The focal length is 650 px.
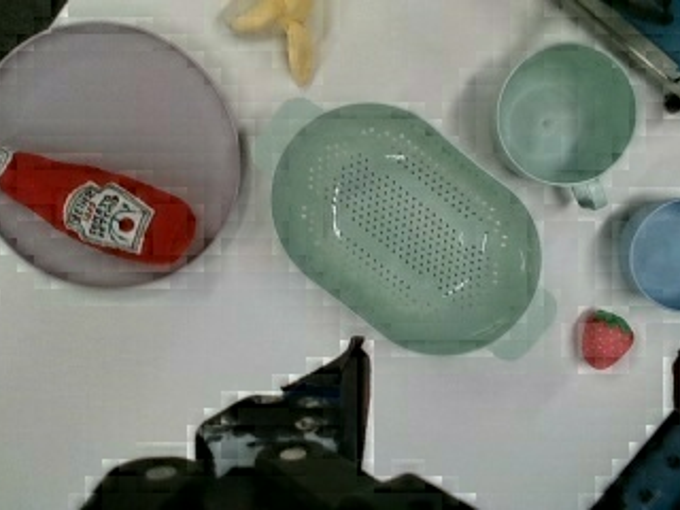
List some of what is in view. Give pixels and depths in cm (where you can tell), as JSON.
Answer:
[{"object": "ketchup bottle", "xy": [92, 207], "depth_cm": 56.7}, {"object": "mint mug", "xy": [566, 111], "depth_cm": 58.9}, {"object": "strainer", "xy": [406, 226]}, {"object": "strawberry", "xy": [606, 338]}, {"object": "grey plate", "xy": [134, 94], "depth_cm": 59.9}]

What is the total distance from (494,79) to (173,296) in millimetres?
358

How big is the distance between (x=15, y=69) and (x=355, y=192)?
0.31m

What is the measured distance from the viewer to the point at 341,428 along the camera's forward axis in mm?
115

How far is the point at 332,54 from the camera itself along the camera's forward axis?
0.61 m

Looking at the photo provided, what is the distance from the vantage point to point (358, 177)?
1.899ft

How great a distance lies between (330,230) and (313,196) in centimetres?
3.4

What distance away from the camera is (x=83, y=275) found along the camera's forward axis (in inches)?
23.92

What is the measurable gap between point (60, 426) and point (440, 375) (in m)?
0.36

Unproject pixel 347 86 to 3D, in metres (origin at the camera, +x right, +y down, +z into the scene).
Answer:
(0.007, -0.156, 0.606)

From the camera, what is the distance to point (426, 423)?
0.62m

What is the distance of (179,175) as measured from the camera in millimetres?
601

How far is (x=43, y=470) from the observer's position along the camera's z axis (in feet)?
2.10

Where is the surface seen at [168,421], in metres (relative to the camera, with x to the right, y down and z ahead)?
(-0.158, 0.155, 0.631)

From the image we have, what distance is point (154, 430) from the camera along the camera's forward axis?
63.1 centimetres
